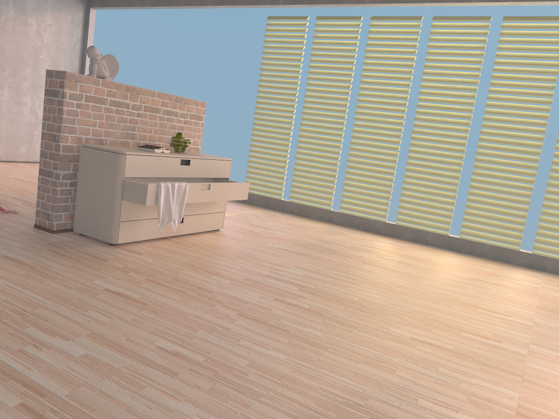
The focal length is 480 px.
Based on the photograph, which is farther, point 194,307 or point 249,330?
point 194,307

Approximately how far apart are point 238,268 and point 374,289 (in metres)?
0.85

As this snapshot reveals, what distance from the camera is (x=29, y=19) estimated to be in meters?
6.45

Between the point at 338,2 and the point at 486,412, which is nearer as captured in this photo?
the point at 486,412

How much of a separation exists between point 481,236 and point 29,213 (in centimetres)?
395

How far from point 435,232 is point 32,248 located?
360cm

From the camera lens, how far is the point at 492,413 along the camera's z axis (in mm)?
1671

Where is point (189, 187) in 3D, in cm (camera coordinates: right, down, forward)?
(-61, -15, 328)

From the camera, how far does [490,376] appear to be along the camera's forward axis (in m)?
1.96

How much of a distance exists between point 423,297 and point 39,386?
2205 mm

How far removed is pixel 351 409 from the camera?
1565mm

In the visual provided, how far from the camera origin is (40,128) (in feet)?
22.6

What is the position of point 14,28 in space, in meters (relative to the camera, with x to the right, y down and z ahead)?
(-3.46, -2.37, 6.31)

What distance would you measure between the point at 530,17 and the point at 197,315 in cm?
402

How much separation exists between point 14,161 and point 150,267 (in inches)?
194

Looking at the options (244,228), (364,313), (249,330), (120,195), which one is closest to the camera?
(249,330)

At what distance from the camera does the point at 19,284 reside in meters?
2.23

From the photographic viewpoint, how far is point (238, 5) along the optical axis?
5814 millimetres

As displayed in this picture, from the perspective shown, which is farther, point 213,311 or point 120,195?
point 120,195

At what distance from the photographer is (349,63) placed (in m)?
5.17

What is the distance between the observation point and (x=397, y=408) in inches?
63.3

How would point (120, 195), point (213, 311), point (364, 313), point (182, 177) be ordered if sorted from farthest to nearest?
point (182, 177)
point (120, 195)
point (364, 313)
point (213, 311)

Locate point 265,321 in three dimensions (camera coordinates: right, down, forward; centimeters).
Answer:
(-7, 51, 221)
